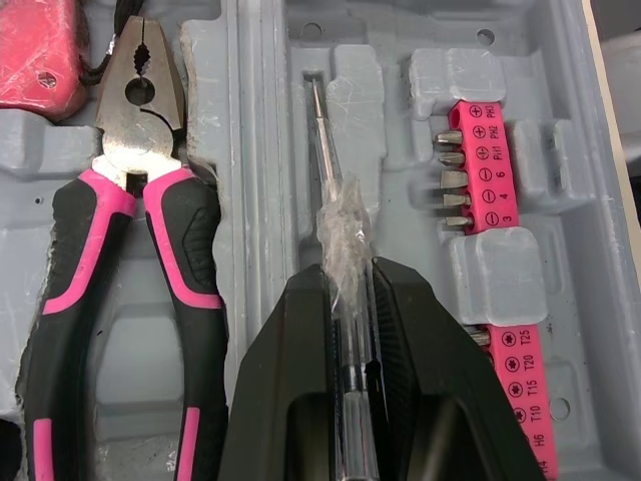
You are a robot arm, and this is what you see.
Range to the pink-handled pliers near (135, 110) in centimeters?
12.5
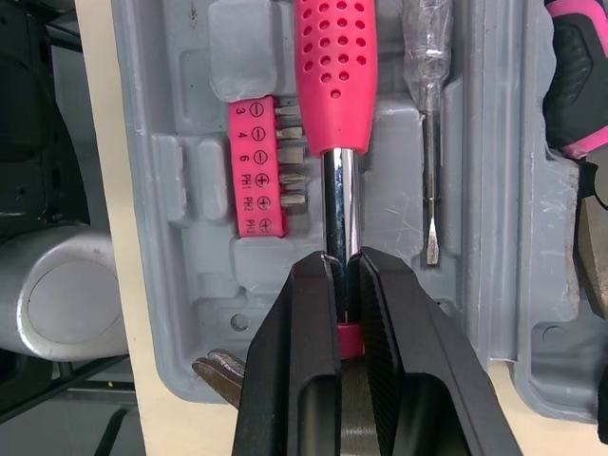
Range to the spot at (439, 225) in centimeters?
12.4
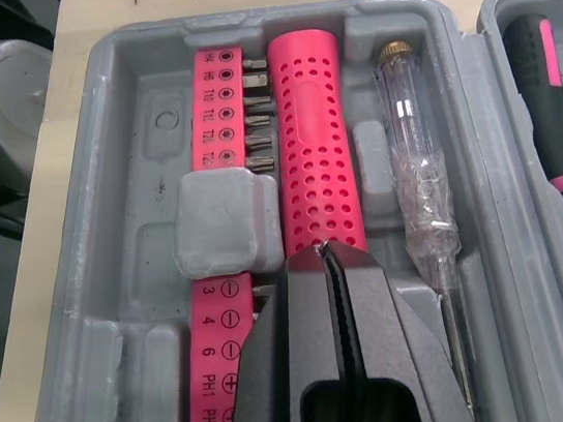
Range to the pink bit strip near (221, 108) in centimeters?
13.1
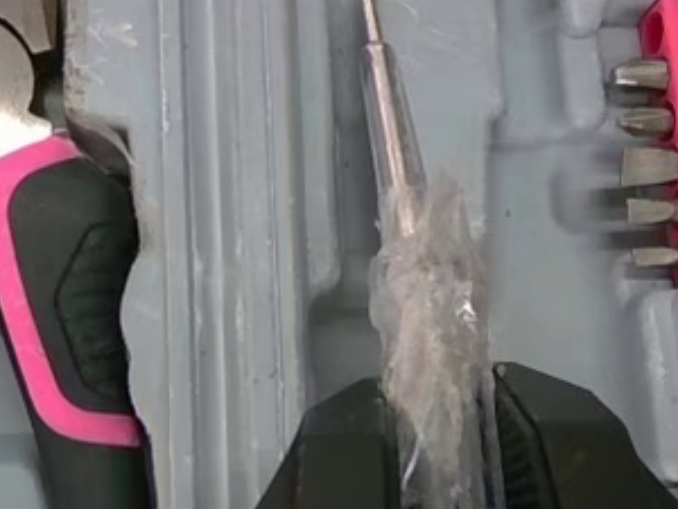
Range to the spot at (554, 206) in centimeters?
14.1
